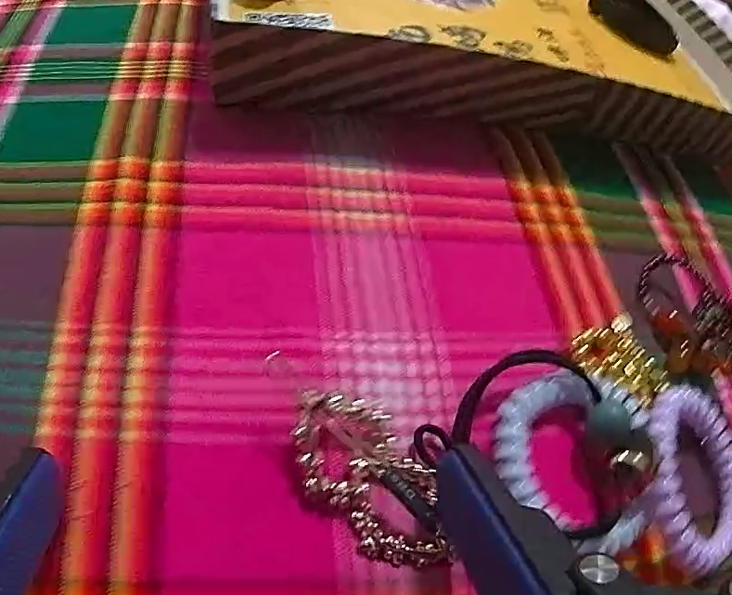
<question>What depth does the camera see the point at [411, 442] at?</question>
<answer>The depth is 13.7 centimeters.</answer>
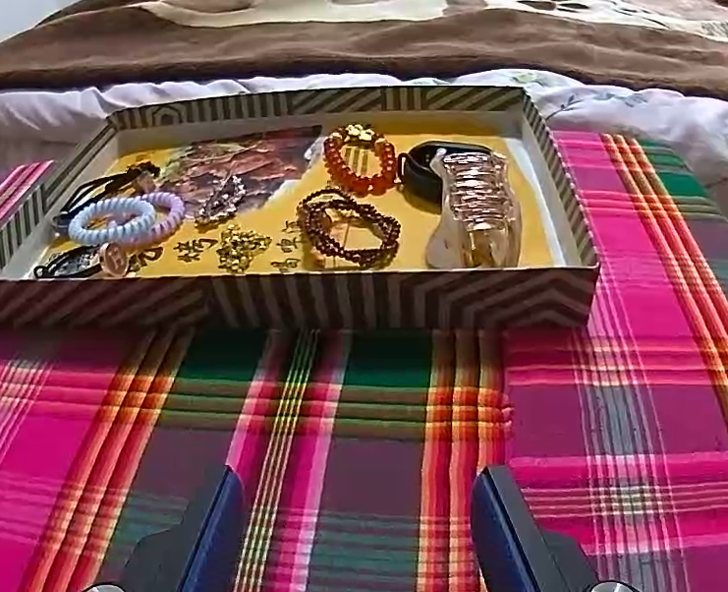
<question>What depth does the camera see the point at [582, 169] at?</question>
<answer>The depth is 39.3 centimeters.</answer>
